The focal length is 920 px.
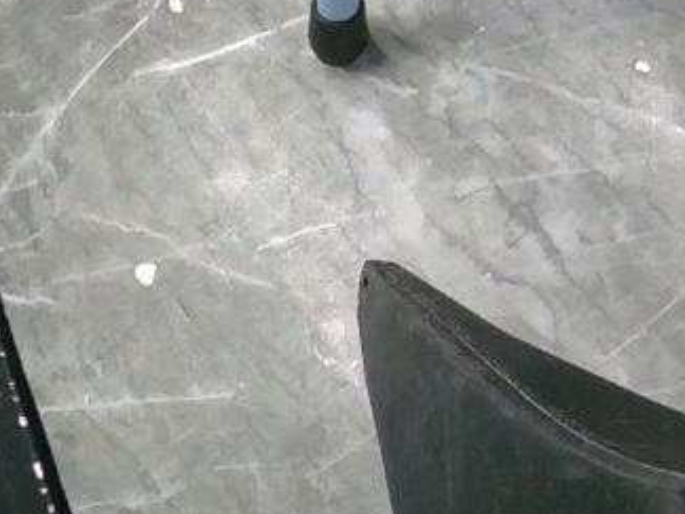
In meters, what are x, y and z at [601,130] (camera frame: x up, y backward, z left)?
(0.037, -0.281, -0.072)

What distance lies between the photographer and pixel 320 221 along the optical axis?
1.037ft

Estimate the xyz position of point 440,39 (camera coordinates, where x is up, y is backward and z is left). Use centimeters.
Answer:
(7.1, -30.4, -3.1)

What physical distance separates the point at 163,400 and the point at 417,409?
0.752 feet

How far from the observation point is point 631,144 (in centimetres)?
27.6

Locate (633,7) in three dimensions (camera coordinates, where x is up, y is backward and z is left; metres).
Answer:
(0.072, -0.280, -0.082)

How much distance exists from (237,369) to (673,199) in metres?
0.15

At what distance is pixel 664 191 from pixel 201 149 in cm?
15.6

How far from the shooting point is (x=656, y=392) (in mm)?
268

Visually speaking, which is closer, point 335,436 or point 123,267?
point 335,436

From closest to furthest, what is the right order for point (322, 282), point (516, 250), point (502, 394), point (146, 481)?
point (502, 394) → point (516, 250) → point (322, 282) → point (146, 481)

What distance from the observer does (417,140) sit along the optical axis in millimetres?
304

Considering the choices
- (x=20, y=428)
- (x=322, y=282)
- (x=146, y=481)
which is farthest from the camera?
(x=20, y=428)

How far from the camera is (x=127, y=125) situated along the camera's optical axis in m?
0.36

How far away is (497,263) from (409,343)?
168mm

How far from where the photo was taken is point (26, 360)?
36.8 centimetres

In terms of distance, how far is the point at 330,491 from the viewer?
0.30m

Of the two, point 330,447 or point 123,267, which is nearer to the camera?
point 330,447

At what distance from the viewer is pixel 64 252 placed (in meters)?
0.36

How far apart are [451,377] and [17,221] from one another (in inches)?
12.20

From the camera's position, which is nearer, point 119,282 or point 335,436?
point 335,436

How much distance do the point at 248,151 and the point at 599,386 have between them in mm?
243

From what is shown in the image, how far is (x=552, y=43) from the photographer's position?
289 millimetres
